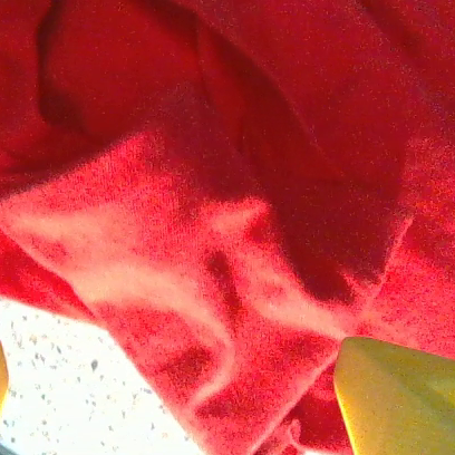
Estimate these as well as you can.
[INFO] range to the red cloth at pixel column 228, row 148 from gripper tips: 5.5 cm.
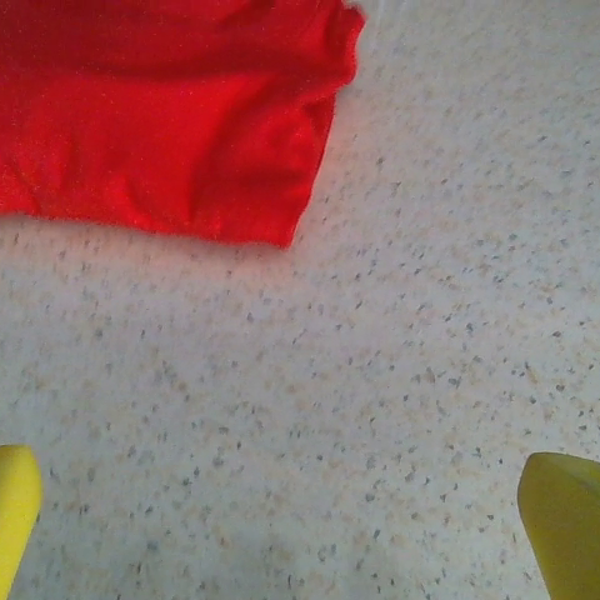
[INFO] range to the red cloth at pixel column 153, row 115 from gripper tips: 15.4 cm.
